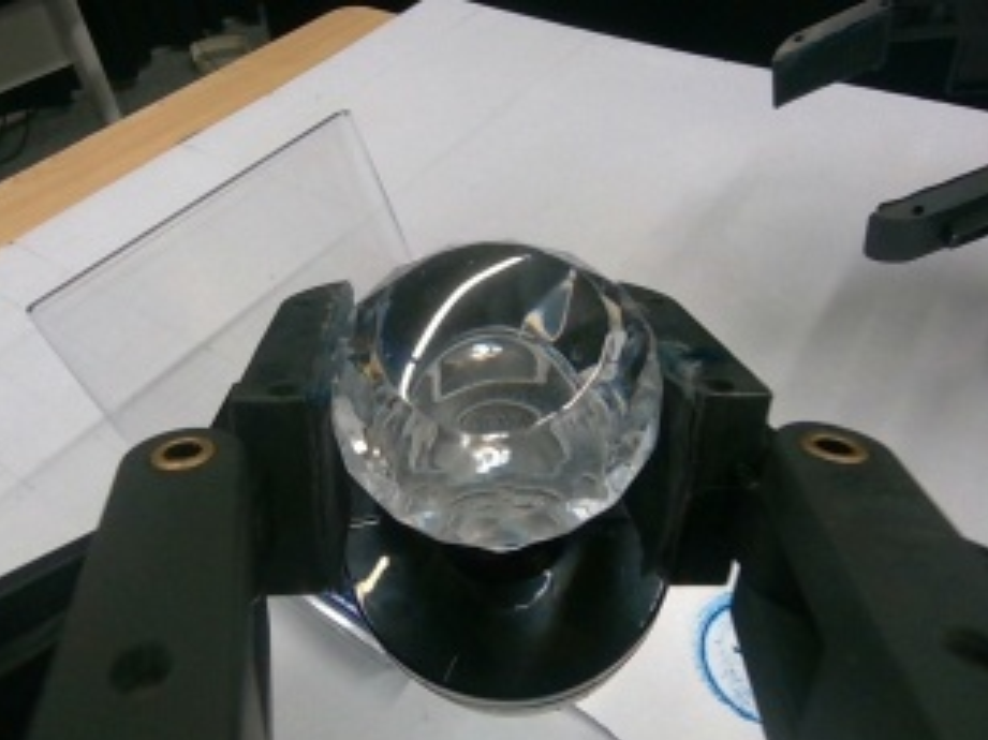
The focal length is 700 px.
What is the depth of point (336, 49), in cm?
55.1
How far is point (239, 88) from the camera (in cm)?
51.1
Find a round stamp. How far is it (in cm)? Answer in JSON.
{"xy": [728, 696], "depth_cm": 20.6}
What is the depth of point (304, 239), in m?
0.263
